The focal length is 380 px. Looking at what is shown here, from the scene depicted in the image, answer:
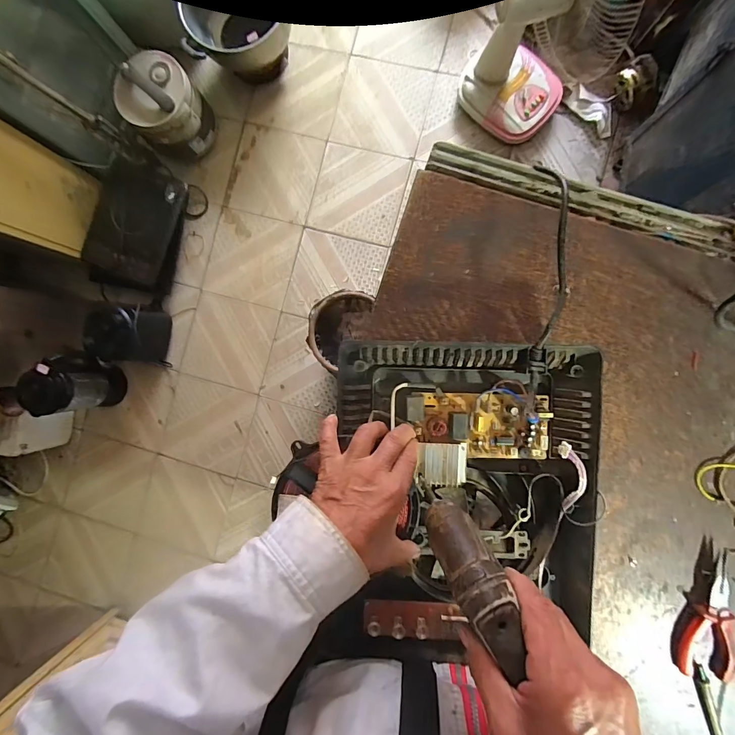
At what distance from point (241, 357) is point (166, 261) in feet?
1.201

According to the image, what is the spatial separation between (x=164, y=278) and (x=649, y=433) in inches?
49.59

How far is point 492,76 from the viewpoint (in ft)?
3.577

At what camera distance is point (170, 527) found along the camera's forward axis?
122.1 centimetres

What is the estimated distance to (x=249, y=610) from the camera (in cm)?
26.8

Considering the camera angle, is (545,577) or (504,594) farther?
(545,577)

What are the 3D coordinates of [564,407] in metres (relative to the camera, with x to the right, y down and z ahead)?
(0.213, 0.043, 0.407)

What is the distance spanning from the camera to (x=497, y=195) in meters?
0.435

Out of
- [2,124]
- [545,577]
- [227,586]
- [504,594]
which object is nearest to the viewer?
[504,594]

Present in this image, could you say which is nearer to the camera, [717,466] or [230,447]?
[717,466]

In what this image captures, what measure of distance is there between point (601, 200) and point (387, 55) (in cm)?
116.2

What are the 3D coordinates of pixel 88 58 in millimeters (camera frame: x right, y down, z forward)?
(-798, -884, 1075)

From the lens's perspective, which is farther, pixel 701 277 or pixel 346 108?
pixel 346 108

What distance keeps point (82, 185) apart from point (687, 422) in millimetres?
1505

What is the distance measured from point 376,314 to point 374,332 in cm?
2.2

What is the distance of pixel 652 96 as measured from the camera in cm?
109.7

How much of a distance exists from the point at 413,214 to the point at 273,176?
977 mm

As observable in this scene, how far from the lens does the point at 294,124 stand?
123.2 centimetres

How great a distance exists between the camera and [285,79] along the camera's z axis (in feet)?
4.034

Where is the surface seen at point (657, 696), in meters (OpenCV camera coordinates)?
(0.337, 0.383, 0.438)

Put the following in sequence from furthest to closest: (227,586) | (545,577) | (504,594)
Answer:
(545,577) > (227,586) > (504,594)

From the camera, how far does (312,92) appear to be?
123.2cm

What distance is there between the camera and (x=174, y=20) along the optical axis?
1.144 meters
